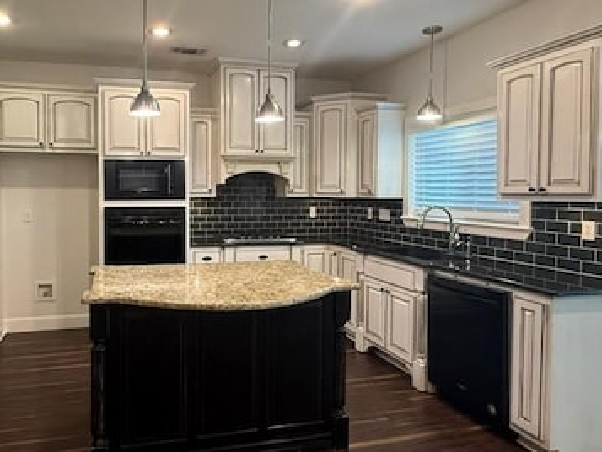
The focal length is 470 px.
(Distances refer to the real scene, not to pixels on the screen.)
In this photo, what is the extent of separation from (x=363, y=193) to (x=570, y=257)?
198 cm

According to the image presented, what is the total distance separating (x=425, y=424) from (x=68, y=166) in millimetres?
3815

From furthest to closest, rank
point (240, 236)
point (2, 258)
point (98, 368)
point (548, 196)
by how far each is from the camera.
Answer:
point (240, 236)
point (2, 258)
point (548, 196)
point (98, 368)

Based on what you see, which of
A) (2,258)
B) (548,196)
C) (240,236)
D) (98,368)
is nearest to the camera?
(98,368)

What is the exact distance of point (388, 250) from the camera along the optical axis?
4.28 meters

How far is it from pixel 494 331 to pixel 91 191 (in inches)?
146

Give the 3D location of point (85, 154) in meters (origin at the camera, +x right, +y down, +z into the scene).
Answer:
(-2.16, -0.72, 4.39)

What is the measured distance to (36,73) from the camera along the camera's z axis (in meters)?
4.25

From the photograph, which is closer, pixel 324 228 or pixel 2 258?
pixel 2 258

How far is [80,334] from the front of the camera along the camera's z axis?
4.36 meters

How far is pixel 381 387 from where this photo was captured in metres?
3.69

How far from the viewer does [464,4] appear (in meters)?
3.45

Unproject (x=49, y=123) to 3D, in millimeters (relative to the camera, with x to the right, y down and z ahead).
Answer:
(-2371, -968, 4066)

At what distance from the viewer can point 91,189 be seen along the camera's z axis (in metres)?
4.57

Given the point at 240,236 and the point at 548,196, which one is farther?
the point at 240,236

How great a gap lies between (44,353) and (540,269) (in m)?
3.84

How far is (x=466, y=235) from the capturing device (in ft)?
13.4

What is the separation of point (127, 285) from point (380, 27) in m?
2.84

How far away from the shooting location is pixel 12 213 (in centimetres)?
427

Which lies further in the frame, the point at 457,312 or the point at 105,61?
the point at 105,61

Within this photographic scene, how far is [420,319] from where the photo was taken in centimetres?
366

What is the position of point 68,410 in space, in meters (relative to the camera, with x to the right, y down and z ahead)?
(-1.52, 1.20, 2.91)

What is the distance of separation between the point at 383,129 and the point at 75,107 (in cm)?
297
